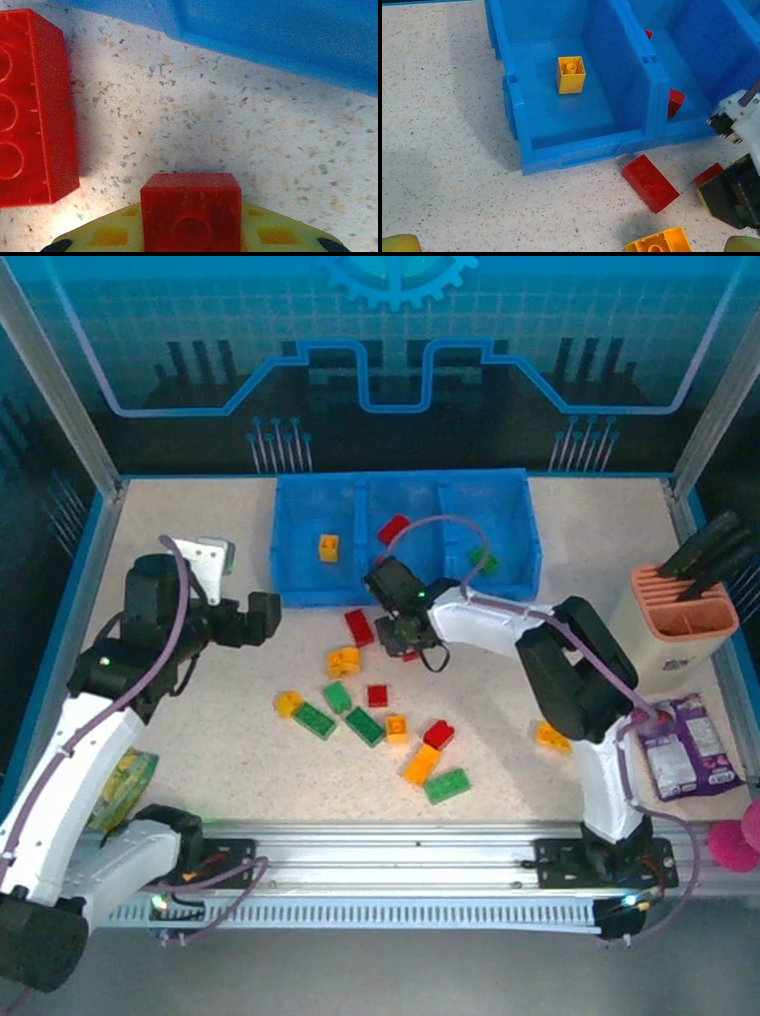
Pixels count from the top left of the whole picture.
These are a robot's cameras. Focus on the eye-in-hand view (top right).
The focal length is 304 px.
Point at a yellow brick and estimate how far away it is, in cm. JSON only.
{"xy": [571, 75], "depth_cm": 39.3}
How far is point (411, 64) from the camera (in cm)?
42.7
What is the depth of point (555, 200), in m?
0.353
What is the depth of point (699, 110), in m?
0.439
